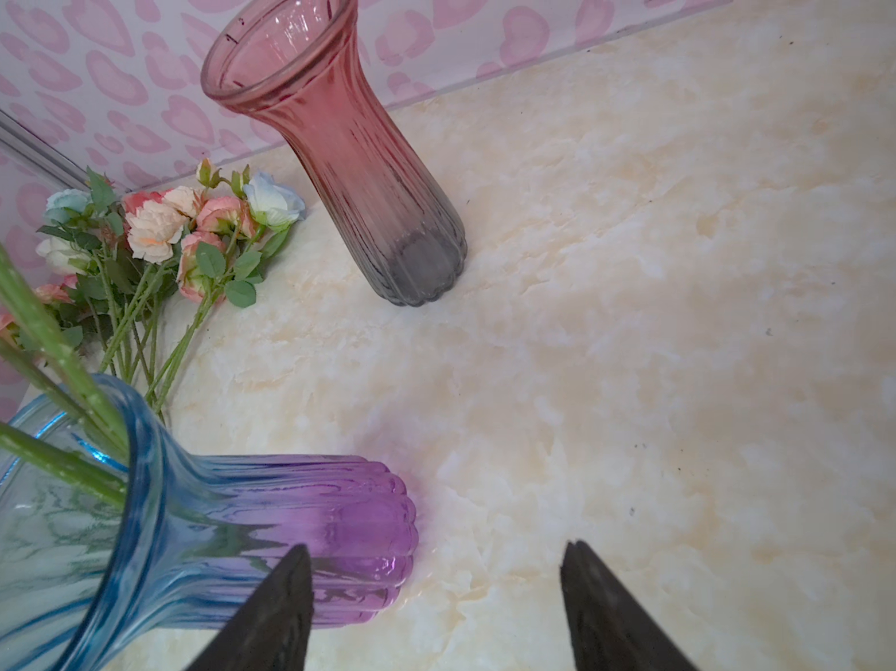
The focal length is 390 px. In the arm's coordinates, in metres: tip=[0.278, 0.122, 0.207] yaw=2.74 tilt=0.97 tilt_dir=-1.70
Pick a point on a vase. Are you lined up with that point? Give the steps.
Vase: at (50, 574)
Going straight down, the gripper lands at: (537, 550)
Offset right in the image ~ -0.157 m
Offset up in the image ~ -0.006 m
Image right, in the arm's axes = (cos(yaw), sin(yaw)) = (cos(2.74), sin(2.74)) = (-0.920, 0.391)
Image up, in the arm's axes = (-sin(yaw), cos(yaw)) = (-0.391, -0.920)
Move = offset right * image right + offset up * image up = -0.157 * (-0.920, 0.391) + (-0.006) * (-0.391, -0.920) = (0.147, -0.056) m
Goal = tip + move = (0.278, 0.122) + (0.147, -0.056) = (0.425, 0.066) m
Distance to move = sqrt(0.147**2 + (-0.056)**2) = 0.157 m
Lined up (within 0.02 m)? 0.157 >= 0.02, so no
